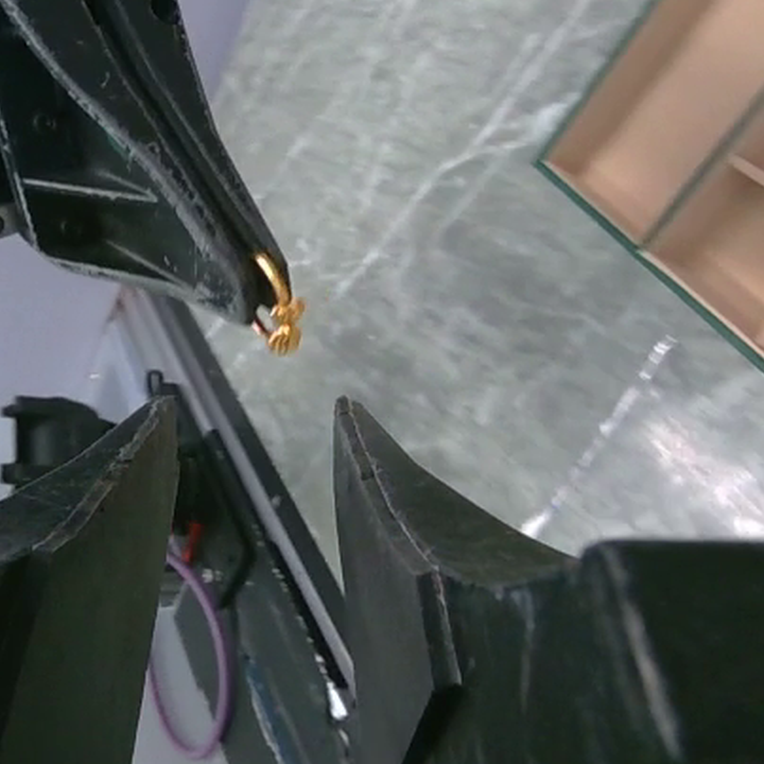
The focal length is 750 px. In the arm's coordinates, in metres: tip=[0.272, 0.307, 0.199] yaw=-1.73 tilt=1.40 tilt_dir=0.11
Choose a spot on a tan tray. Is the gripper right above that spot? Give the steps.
Tan tray: at (715, 146)
Going straight down, the gripper lands at: (748, 491)
Gap right in the image ~ 0.027 m, after correcting for the viewing angle (in raw pixels, the point is left of the landing spot)
Gap up in the image ~ 0.108 m
Image right, in the arm's axes = (cos(yaw), sin(yaw)) = (cos(-1.73), sin(-1.73)) = (-0.159, -0.987)
Image up, in the arm's axes = (-sin(yaw), cos(yaw)) = (0.987, -0.159)
Move = gap right * image right + gap up * image up = 0.027 * (-0.159, -0.987) + 0.108 * (0.987, -0.159) = (0.102, -0.044) m
Target = tip + move = (0.272, 0.307) + (0.102, -0.044) = (0.374, 0.263) m
Length of the move = sqrt(0.102**2 + (-0.044)**2) = 0.111 m
Lined up (within 0.02 m)? 0.111 >= 0.02, so no
